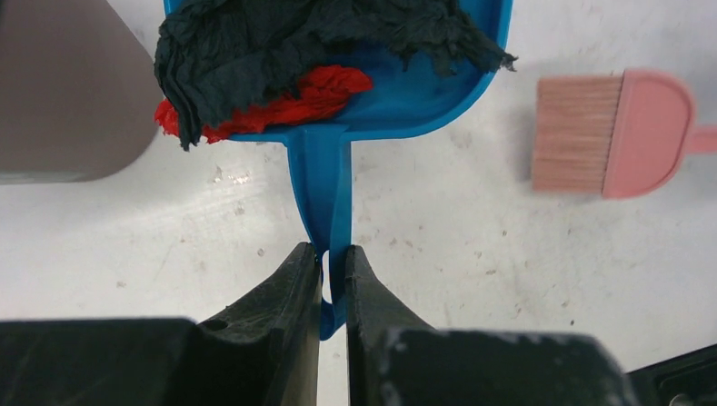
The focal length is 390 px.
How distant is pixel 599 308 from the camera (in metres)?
0.450

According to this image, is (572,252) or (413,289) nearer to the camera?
(413,289)

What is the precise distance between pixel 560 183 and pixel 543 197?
0.060m

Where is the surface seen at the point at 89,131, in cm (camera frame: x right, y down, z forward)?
(-17.8, -4.7, 25.2)

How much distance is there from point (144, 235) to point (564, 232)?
1.453 ft

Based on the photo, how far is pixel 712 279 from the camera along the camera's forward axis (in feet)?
1.546

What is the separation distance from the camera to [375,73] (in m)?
0.140

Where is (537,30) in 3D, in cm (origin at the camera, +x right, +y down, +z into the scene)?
(19.6, -18.9, 43.7)

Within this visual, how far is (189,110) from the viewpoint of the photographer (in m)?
0.127

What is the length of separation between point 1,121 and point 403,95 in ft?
0.599

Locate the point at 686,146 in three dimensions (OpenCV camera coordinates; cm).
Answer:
(26.6, -4.6, 32.5)

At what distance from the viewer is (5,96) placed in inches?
6.52

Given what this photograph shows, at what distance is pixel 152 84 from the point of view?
1.108 feet

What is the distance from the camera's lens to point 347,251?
5.23 inches

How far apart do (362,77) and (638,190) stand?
0.340m

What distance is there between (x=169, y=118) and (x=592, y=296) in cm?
47.6

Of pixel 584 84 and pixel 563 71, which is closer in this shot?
pixel 584 84

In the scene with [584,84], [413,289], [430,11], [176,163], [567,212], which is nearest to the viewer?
[430,11]

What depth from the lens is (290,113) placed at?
0.135 m

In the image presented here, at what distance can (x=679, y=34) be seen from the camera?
464mm

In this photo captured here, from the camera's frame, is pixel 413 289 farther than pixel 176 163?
Yes

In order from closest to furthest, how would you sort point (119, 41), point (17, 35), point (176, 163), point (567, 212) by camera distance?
point (17, 35) → point (119, 41) → point (176, 163) → point (567, 212)

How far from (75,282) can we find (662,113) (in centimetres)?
53.6
